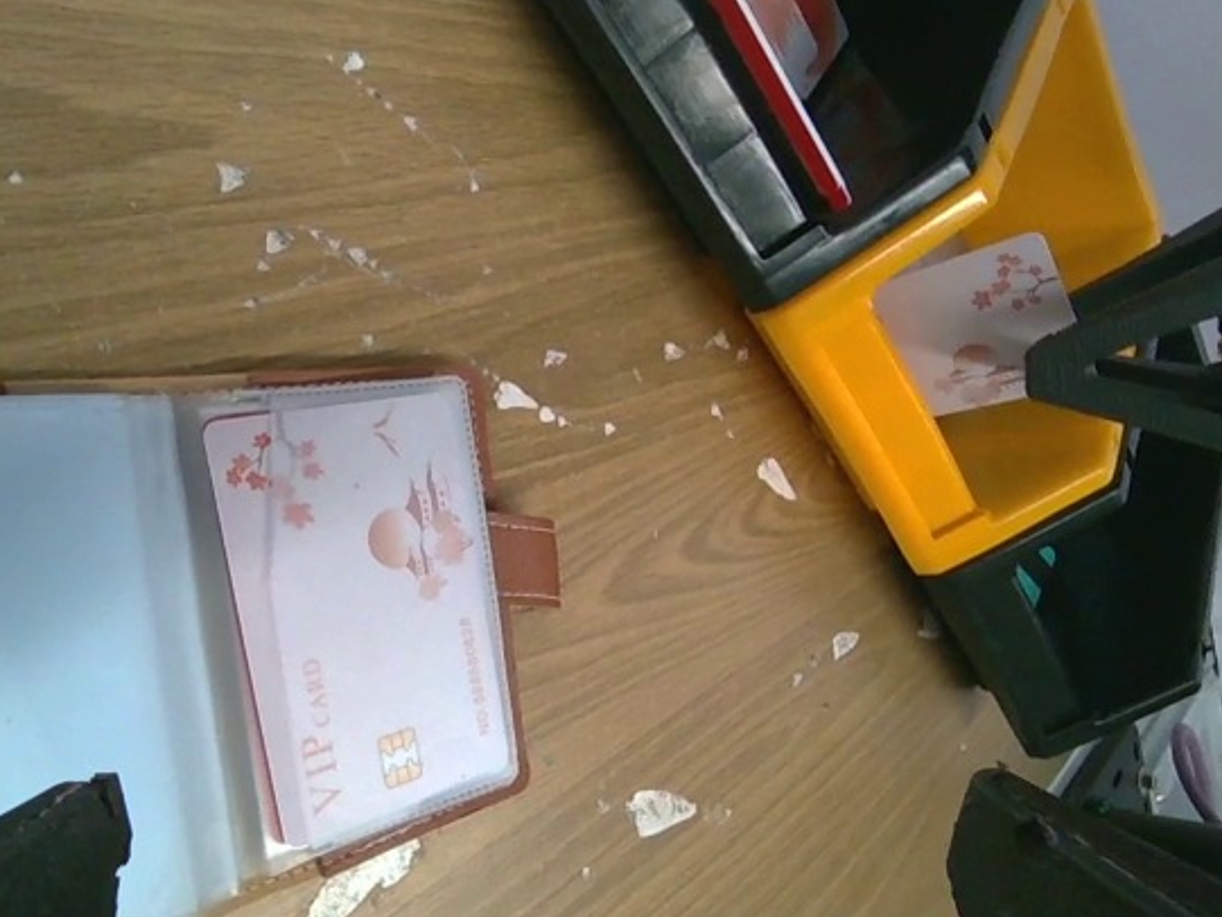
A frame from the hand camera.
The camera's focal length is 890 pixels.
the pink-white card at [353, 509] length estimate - 92 millimetres
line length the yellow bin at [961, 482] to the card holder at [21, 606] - 268 millimetres
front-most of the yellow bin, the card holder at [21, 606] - the card holder
